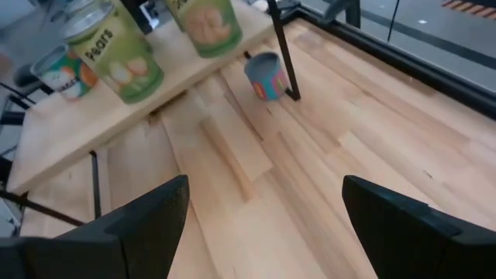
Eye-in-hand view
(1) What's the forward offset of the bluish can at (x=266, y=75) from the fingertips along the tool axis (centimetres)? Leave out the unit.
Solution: 33.7
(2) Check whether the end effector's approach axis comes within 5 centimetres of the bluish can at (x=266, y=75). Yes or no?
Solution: Yes.
